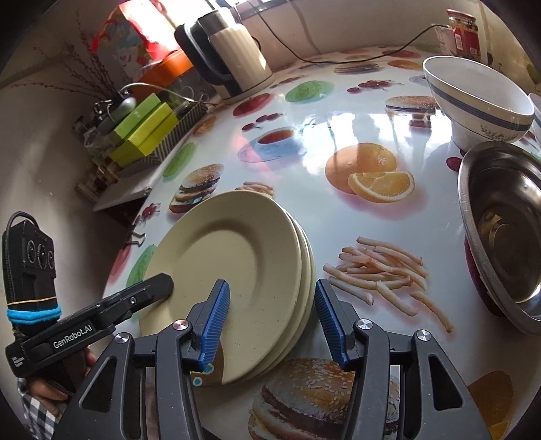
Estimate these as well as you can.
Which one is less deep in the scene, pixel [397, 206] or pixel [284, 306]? pixel [284, 306]
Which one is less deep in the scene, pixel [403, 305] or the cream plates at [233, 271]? pixel [403, 305]
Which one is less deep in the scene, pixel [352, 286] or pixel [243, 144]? pixel [352, 286]
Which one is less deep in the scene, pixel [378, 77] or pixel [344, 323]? pixel [344, 323]
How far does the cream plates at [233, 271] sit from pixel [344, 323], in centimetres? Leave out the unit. 8.1
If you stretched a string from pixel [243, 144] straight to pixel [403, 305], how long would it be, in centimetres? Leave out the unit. 26.3
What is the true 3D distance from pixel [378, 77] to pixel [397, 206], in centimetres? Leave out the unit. 26.8
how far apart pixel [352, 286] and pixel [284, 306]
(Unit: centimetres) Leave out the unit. 4.7
